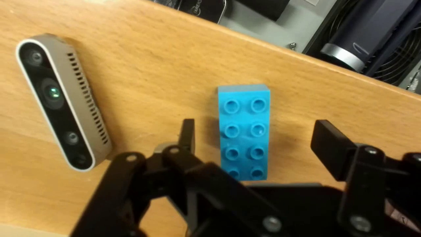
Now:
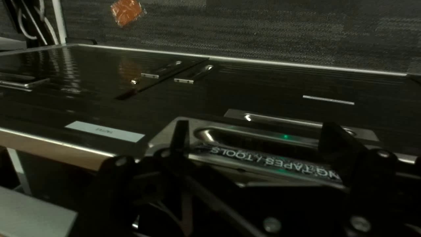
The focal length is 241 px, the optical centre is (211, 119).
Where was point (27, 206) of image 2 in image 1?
out of view
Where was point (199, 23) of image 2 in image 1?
out of view
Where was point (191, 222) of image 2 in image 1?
on the gripper
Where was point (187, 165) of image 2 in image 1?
on the gripper
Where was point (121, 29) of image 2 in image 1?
out of view
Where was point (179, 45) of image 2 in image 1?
out of view
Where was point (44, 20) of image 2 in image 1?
out of view
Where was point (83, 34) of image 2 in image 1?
out of view
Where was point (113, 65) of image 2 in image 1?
out of view
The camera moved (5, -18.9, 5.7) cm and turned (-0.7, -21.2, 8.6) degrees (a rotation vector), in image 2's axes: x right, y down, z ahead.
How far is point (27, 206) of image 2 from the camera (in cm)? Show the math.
In image 1: out of view, so can't triangulate
Depth ≈ 20.0 cm
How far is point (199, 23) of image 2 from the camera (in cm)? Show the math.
In image 1: out of view, so can't triangulate
Depth ≈ 94.9 cm
